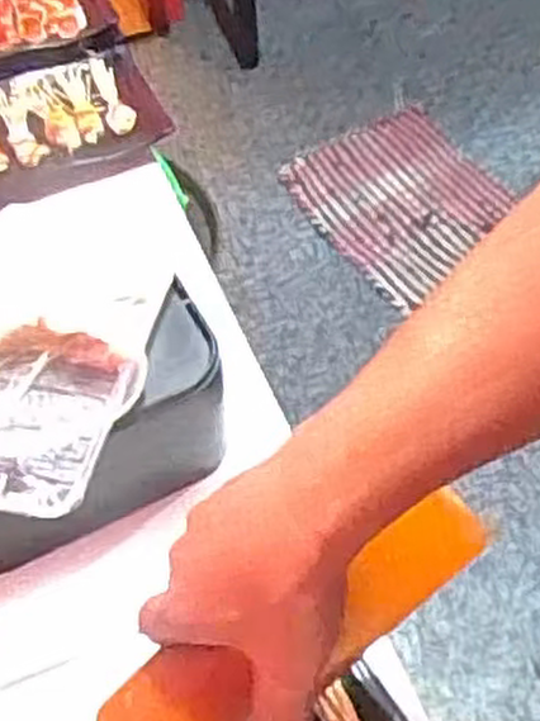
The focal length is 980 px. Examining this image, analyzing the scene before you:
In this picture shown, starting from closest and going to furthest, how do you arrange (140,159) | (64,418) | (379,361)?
(379,361), (64,418), (140,159)

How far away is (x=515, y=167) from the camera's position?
2011mm

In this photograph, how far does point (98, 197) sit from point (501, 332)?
1.946ft

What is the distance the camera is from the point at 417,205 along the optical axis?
1957 millimetres

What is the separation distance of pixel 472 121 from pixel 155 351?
5.317ft

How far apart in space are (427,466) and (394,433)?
0.019 meters

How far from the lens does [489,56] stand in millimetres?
2242

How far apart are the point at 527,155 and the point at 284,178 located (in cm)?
51.2

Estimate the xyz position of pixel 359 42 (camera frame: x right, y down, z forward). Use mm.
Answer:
(210, -750, 2266)

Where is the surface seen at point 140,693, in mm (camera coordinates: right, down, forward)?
(-67, 170, 512)

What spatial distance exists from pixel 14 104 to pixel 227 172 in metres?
1.105

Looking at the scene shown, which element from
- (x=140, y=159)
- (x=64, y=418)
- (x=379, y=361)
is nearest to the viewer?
(x=379, y=361)

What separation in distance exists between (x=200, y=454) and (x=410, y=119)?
151.3cm

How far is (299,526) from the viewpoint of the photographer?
0.421 m

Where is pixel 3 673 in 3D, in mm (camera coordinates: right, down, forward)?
(-173, 202, 647)

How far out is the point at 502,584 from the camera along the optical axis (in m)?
1.490

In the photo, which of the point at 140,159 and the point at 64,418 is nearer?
the point at 64,418

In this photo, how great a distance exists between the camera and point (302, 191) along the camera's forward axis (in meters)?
1.990

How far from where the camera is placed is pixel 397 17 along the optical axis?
2309mm

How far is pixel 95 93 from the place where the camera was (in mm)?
963

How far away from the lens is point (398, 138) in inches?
80.30

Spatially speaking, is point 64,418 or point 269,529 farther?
point 64,418
